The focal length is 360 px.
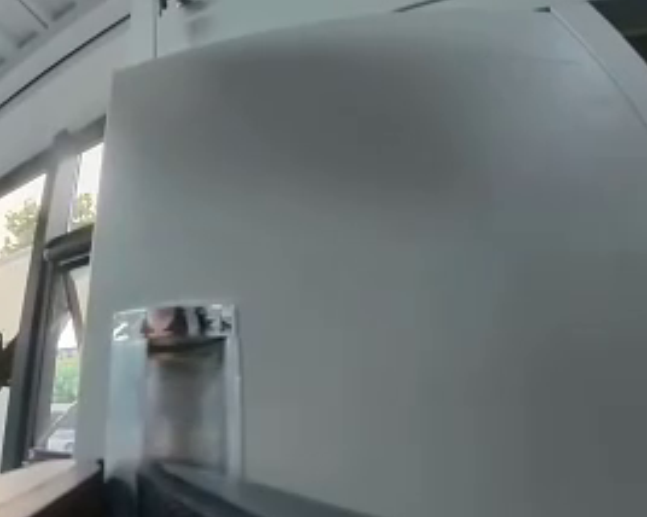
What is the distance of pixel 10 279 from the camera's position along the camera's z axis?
1.18m

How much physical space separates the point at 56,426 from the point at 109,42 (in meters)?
1.50

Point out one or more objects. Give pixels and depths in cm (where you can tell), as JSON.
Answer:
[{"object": "metal latch plate", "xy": [172, 373], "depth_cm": 10.8}, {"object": "door", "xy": [457, 322]}]

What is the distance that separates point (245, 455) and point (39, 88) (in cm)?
178.7

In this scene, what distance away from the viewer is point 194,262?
0.12m

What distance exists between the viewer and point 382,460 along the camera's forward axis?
0.12 m

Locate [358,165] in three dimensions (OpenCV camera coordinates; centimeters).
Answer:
(1.4, -3.5, 15.0)

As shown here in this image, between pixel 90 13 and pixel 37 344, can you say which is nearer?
pixel 37 344

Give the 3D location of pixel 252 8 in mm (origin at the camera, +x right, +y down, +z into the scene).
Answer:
(-37, -195, 265)

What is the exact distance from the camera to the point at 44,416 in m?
0.89

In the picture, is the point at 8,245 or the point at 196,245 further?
the point at 8,245

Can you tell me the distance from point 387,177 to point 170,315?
9.6cm

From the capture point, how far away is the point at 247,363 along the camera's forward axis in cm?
11.7

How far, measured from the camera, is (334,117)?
15.7 centimetres

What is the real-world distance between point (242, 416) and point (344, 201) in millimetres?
84

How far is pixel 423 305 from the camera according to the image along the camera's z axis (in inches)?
5.43

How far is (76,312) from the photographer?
44.39 inches

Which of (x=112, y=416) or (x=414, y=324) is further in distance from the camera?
(x=414, y=324)
